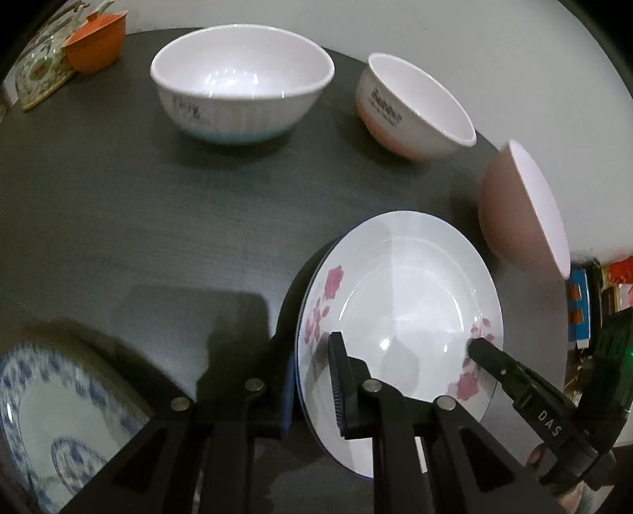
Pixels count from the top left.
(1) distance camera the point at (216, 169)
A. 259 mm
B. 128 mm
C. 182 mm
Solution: B
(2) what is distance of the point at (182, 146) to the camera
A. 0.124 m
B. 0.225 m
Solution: A
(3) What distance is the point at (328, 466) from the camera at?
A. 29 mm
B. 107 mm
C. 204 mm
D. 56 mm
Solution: B
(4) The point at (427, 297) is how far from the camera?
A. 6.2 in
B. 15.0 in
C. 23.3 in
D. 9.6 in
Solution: A
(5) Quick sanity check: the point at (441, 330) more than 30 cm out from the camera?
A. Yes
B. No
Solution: B
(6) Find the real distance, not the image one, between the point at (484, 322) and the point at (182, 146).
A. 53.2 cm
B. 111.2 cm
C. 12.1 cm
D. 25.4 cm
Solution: D
